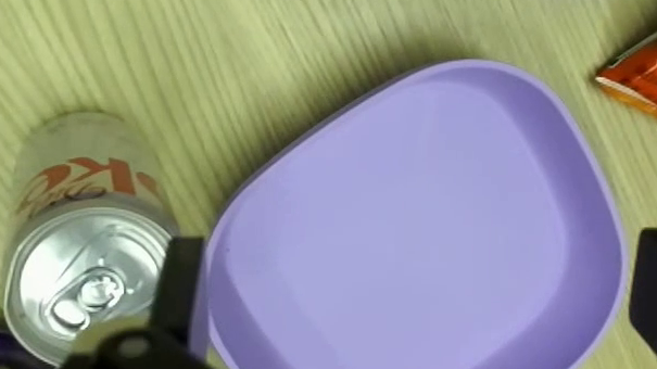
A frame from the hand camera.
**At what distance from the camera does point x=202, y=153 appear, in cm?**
33.7

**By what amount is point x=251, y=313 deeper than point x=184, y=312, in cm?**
24.5

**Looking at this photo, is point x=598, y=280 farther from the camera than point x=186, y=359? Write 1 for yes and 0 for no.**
1

